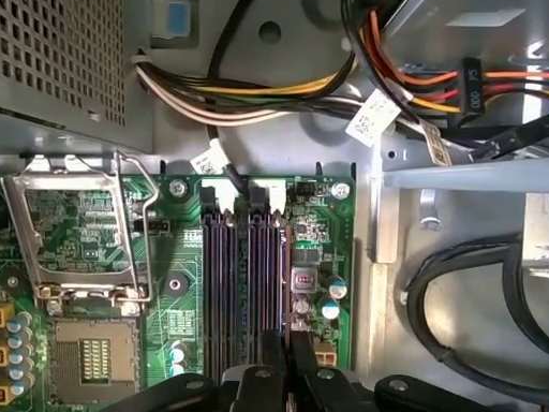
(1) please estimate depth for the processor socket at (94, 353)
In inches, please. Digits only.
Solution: 7.4
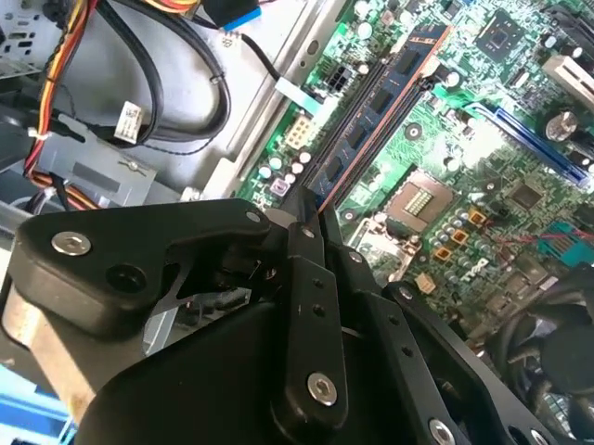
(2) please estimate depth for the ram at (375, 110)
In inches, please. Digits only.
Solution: 5.8
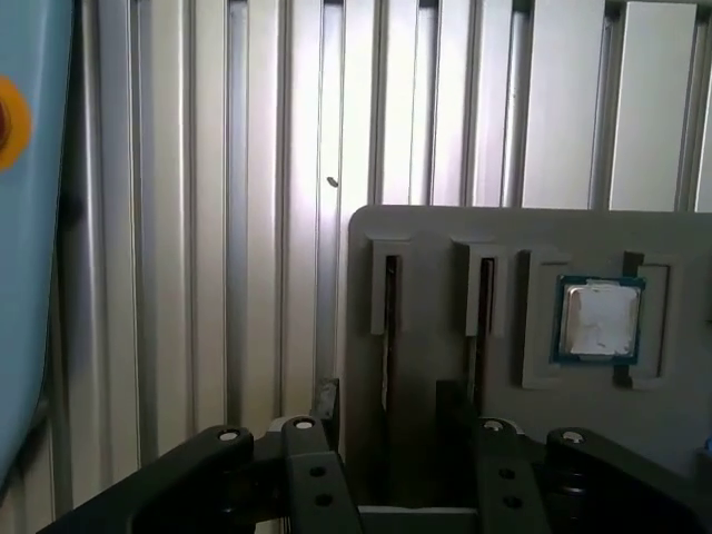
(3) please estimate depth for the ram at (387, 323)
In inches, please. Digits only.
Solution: 7.4
